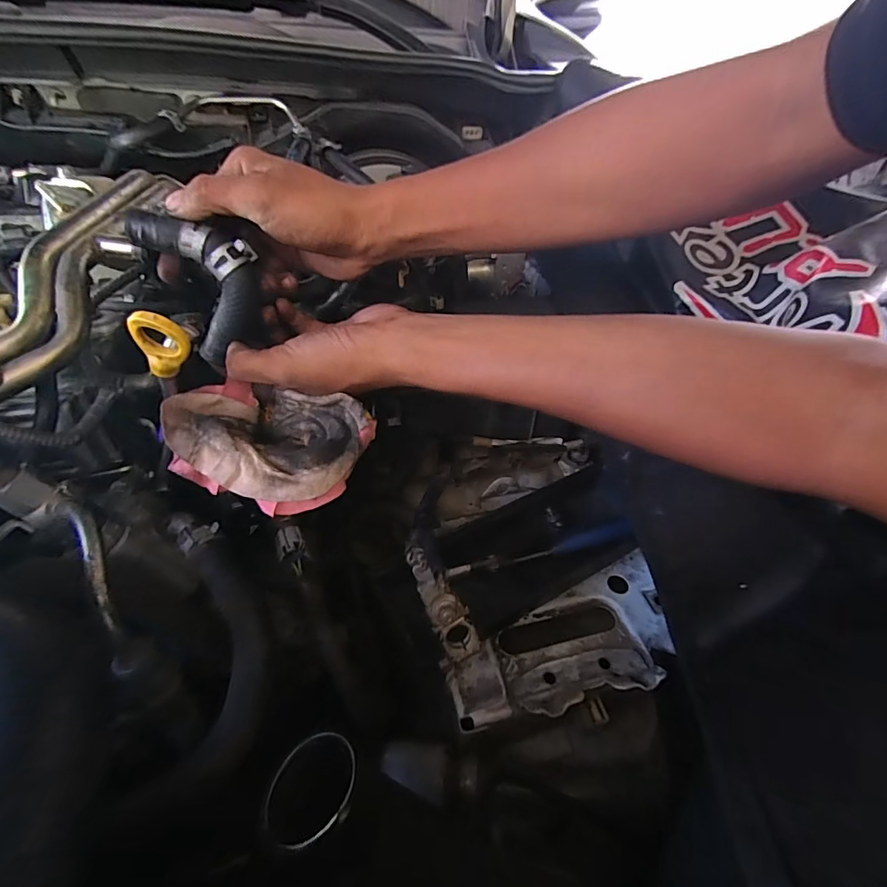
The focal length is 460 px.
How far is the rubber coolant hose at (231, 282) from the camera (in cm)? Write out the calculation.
Opposite edges: (126, 213), (222, 373)
Physical size ≈ 13.3 cm
Size in pixels = sqrt((222 - 126)^2 + (373 - 213)^2) = 187 px
Distance from the camera = focal length * physical size / size in pixels = 460 * 13.3 / 187 = 32.7 cm
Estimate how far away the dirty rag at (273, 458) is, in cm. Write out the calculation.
Opposite edges: (161, 412), (374, 438)
Physical size ≈ 14.0 cm
Size in pixels = sqrt((374 - 161)^2 + (438 - 412)^2) = 215 px
Distance from the camera = focal length * physical size / size in pixels = 460 * 14.0 / 215 = 30.0 cm
